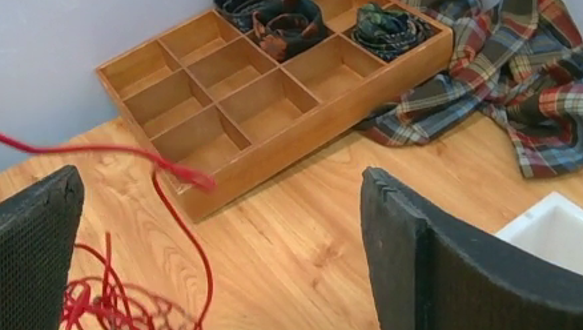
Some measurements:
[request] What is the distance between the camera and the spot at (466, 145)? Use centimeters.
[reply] Somewhere near 62.4 cm.
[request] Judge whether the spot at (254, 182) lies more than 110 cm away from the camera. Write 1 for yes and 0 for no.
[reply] 0
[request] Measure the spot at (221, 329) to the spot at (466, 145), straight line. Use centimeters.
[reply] Around 31.9 cm.
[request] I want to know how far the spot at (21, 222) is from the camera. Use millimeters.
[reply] About 104 mm from the camera.
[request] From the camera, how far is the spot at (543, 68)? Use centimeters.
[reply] The depth is 62.2 cm.
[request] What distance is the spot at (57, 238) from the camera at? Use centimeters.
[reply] Around 12.5 cm.
